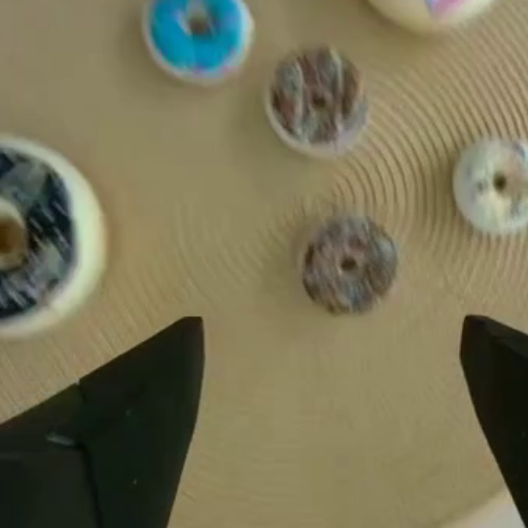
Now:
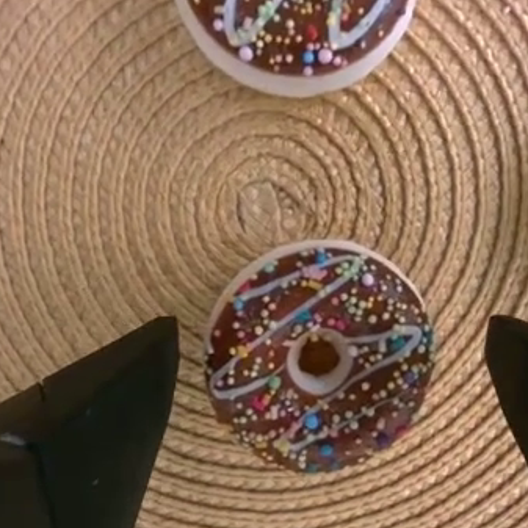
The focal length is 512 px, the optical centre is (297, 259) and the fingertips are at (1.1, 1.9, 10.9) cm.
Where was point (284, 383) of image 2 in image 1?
[337, 273]
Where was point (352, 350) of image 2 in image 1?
[362, 257]
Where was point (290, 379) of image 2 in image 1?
[338, 272]
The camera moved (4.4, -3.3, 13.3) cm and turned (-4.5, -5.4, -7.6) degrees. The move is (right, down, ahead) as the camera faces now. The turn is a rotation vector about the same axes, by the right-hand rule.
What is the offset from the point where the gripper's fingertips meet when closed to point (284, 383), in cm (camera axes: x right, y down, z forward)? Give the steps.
Match in image 1: (337, 273)
Lens distortion: small
Without the rotation = (337, 273) rotated by (4.5, 5.4, 7.6) degrees = (386, 241)
Disparity in y = 241 - 383 = -142 px
Pixels from centre = 241 - 259 = -18 px
Depth = (focal length * move down - pixels from centre * move ahead) / disparity = (512 * (-3.3) - (-18) * 13.3) / (-142) = (-1689.6 - (-239.4)) / (-142) = -1450.2 / (-142) = 10.2 cm
Right of the camera = (x - centre x) * depth / focal length = (284 - 297) * 10.2 / 512 = -0.3 cm
Down from the camera = (y - centre y) * depth / focal length = (383 - 259) * 10.2 / 512 = 2.5 cm
Offset = (right, down, depth) - fingertips = (-0.3, 2.5, 10.2) - (1.1, 1.9, 10.9) = (-1.4, 0.6, -0.7) cm
Between the fingers? yes
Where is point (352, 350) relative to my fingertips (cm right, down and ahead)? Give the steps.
Match in image 1: (362, 257)
Lens distortion: small
Without the rotation = (362, 257) rotated by (4.5, 5.4, 7.6) degrees = (414, 228)
Disparity in y = 228 - 350 = -122 px
Pixels from centre = 228 - 259 = -31 px
Depth = (focal length * move down - pixels from centre * move ahead) / disparity = (512 * (-3.3) - (-31) * 13.3) / (-122) = (-1689.6 - (-412.3)) / (-122) = -1277.3 / (-122) = 10.5 cm
Right of the camera = (x - centre x) * depth / focal length = (352 - 297) * 10.5 / 512 = 1.1 cm
Down from the camera = (y - centre y) * depth / focal length = (350 - 259) * 10.5 / 512 = 1.9 cm
Offset = (right, down, depth) - fingertips = (1.1, 1.9, 10.5) - (1.1, 1.9, 10.9) = (0.0, 0.0, -0.4) cm
Between the fingers? yes
